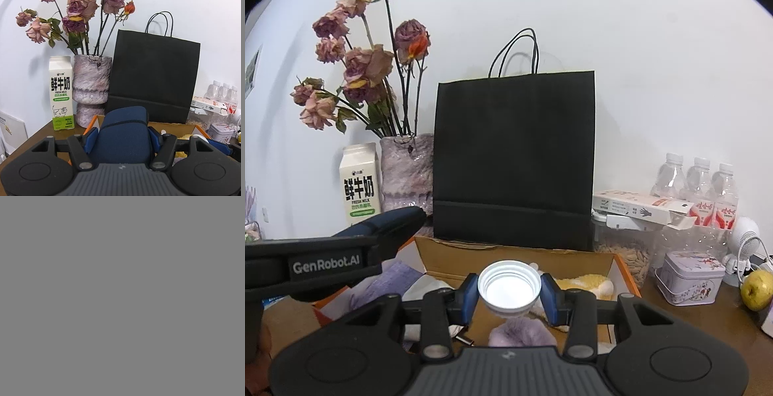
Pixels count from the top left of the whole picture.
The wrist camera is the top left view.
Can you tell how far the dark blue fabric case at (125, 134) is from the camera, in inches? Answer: I'd say 4.7 in.
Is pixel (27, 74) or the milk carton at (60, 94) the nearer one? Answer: It looks like the milk carton at (60, 94) is nearer.
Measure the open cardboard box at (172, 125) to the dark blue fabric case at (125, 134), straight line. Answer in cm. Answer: That's roughly 28.1 cm.
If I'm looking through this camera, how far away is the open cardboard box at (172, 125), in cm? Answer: Maybe 35.0 cm.
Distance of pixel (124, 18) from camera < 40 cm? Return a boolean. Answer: True
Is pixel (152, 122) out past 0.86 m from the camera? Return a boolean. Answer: False
